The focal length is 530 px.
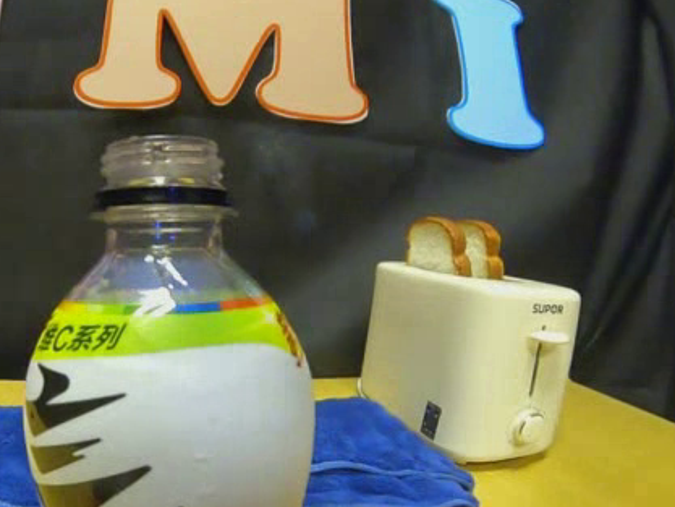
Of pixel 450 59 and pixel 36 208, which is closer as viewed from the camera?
pixel 36 208

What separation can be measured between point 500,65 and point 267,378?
2.671ft

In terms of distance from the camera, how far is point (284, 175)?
59.8cm

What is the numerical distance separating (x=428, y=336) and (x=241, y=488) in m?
0.36

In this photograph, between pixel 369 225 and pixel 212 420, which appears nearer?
pixel 212 420

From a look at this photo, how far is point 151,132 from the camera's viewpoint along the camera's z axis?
0.53 m

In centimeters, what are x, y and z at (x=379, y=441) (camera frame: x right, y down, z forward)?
(3.6, 14.8, 34.9)

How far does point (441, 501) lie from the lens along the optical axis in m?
0.28

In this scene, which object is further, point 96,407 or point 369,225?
point 369,225

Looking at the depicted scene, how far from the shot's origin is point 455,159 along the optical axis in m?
0.72

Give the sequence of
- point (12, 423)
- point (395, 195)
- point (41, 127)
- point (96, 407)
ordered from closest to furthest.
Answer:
point (96, 407) → point (12, 423) → point (41, 127) → point (395, 195)

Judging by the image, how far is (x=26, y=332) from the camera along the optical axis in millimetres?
486

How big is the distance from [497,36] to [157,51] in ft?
1.77

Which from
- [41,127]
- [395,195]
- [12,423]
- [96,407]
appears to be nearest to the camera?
[96,407]

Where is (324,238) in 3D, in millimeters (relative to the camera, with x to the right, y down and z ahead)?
(-15, -20, 625)

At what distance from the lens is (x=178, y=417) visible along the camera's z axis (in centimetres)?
7.1

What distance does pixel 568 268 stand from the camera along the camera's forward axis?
0.77 metres

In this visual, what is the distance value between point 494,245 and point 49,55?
0.51 meters

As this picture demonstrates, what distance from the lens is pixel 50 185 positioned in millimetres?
488

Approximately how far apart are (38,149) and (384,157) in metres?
0.41

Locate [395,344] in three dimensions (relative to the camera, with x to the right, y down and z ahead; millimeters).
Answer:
(56, 92, 471)

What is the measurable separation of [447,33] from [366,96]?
0.708 feet

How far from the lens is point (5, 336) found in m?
0.48
